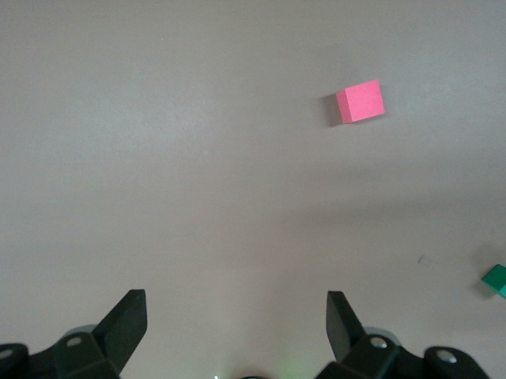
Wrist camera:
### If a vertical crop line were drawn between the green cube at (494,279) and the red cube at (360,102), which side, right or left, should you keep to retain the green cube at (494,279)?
right

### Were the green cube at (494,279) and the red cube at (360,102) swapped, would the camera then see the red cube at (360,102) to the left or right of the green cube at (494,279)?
right

